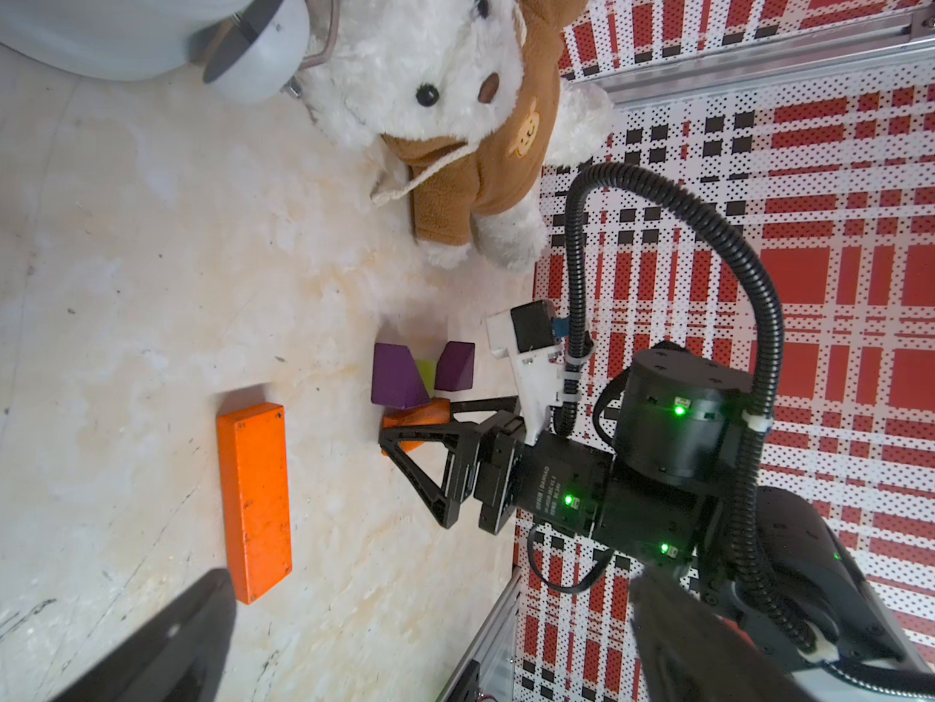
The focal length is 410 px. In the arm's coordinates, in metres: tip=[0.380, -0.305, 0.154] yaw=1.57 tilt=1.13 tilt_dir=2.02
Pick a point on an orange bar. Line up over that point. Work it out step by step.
Orange bar: at (250, 430)
Where the gripper would land: (119, 490)
Offset right in the picture ≈ 0.049 m
Offset up in the picture ≈ 0.013 m
Picture right, in the arm's axes = (cos(yaw), sin(yaw)) = (cos(1.57), sin(1.57)) = (0.001, 1.000)
Picture up, in the arm's axes = (-sin(yaw), cos(yaw)) = (-1.000, 0.001)
Move = offset right · picture right + offset up · picture up = 0.049 · (0.001, 1.000) + 0.013 · (-1.000, 0.001) = (-0.013, 0.049) m
Goal = tip + move = (0.380, -0.305) + (-0.013, 0.049) = (0.367, -0.256) m
Distance to move = √((-0.013)² + 0.049²) = 0.051 m
Lined up already (within 0.02 m)? 0.051 ≥ 0.02, so no
